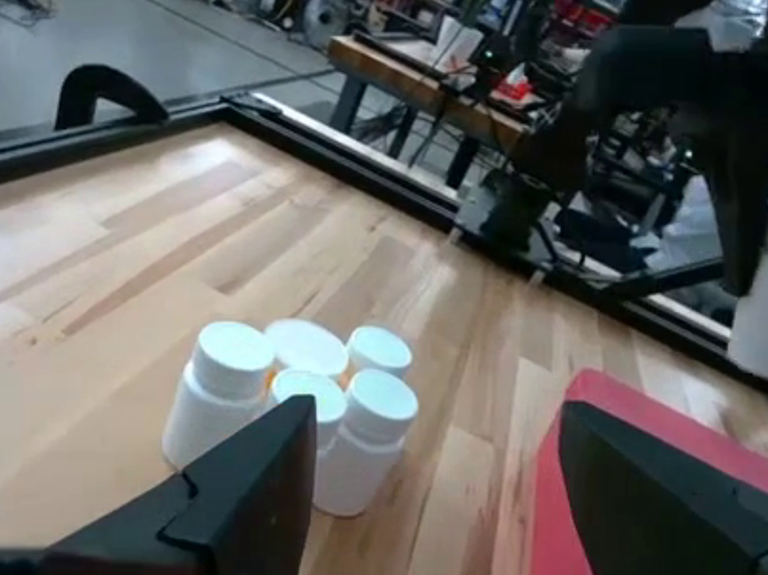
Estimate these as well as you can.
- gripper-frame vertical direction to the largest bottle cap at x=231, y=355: down
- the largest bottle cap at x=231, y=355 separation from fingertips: 186 mm
